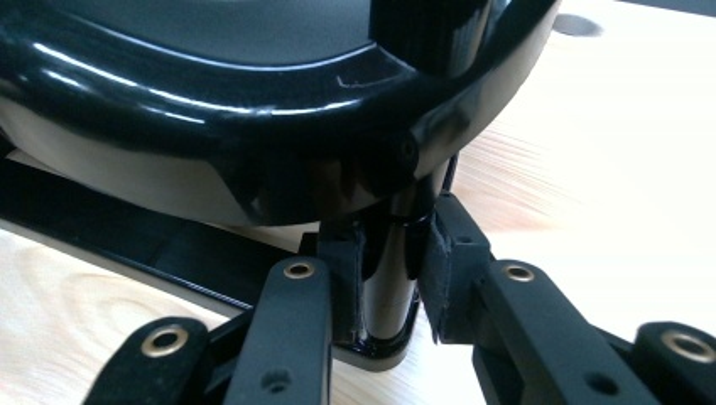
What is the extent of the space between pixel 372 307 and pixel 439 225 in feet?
0.096

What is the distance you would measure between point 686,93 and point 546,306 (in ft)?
0.928

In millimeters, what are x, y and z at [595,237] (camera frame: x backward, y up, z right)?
(-165, -15, 108)

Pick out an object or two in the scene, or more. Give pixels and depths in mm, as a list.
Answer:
- matching black post [389, 280]: 92 mm

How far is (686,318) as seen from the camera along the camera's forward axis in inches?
5.52

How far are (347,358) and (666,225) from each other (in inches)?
6.46

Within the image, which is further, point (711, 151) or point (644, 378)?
point (711, 151)

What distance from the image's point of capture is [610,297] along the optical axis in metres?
0.145

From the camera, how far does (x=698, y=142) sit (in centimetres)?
21.3

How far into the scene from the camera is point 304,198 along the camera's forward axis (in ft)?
0.188

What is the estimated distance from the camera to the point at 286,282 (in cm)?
7.0

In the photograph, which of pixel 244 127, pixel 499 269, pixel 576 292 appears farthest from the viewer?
pixel 576 292

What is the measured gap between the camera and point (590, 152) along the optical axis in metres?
0.205

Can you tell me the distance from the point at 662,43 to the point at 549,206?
241mm

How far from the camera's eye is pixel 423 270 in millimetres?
92

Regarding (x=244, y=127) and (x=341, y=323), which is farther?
(x=341, y=323)

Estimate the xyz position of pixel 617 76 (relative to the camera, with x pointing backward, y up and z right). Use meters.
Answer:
(-0.262, 0.092, 0.188)

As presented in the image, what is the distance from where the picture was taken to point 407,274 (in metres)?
0.092
